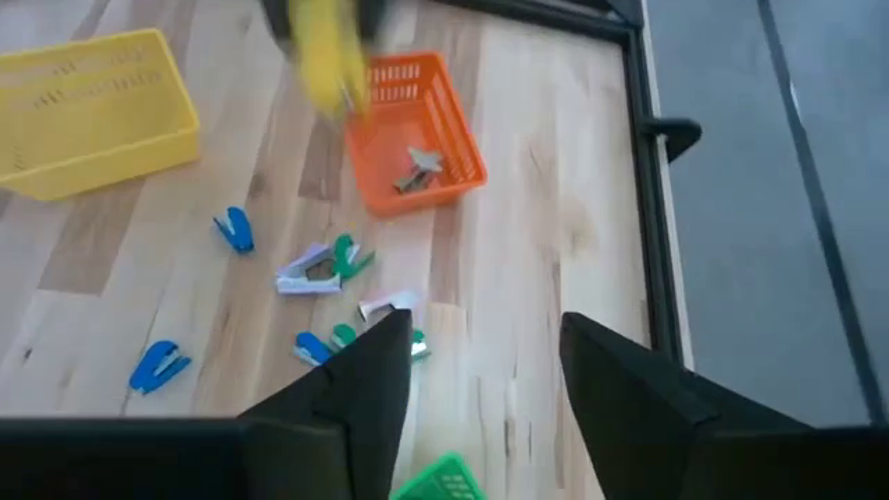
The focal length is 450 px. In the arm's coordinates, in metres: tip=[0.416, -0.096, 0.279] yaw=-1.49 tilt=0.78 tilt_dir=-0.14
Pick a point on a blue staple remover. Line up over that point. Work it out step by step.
Blue staple remover: at (161, 363)
Where the gripper would land: (381, 407)
Error right in the picture ≈ -0.168 m
Error up in the picture ≈ 0.028 m
Picture right, in the arm's axes = (cos(yaw), sin(yaw)) = (cos(-1.49), sin(-1.49)) = (0.081, -0.997)
Picture up, in the arm's axes = (-sin(yaw), cos(yaw)) = (0.997, 0.081)
Move = error right × picture right + error up × picture up = -0.168 × (0.081, -0.997) + 0.028 × (0.997, 0.081) = (0.014, 0.170) m
Goal = tip + move = (0.416, -0.096) + (0.014, 0.170) = (0.430, 0.074) m
Length of the move = √(0.014² + 0.170²) = 0.171 m
Lined up before the move (within 0.02 m)? 0.171 ≥ 0.02, so no
